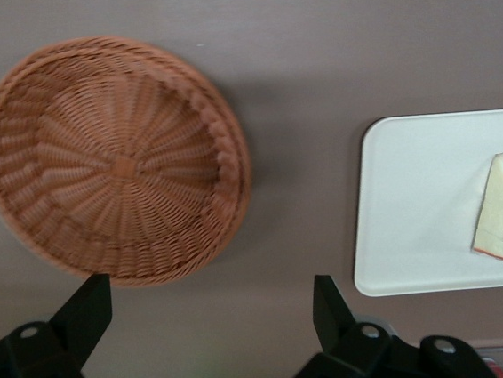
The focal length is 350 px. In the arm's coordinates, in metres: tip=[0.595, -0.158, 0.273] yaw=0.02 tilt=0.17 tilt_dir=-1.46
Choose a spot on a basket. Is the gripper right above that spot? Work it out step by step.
Basket: pixel (115, 153)
Going straight down, the gripper lands at: (224, 147)
Offset right in the picture ≈ -0.132 m
Offset up in the picture ≈ -0.012 m
Picture right, in the arm's axes = (cos(yaw), sin(yaw)) = (cos(0.02), sin(0.02)) = (1.000, 0.020)
Picture up, in the arm's axes = (-sin(yaw), cos(yaw)) = (-0.020, 1.000)
Move = offset right · picture right + offset up · picture up = -0.132 · (1.000, 0.020) + (-0.012) · (-0.020, 1.000) = (-0.132, -0.015) m
Target = tip + move = (0.595, -0.158) + (-0.132, -0.015) = (0.463, -0.173) m
Distance to move = √((-0.132)² + (-0.015)²) = 0.133 m
Lined up (within 0.02 m)? 0.133 ≥ 0.02, so no
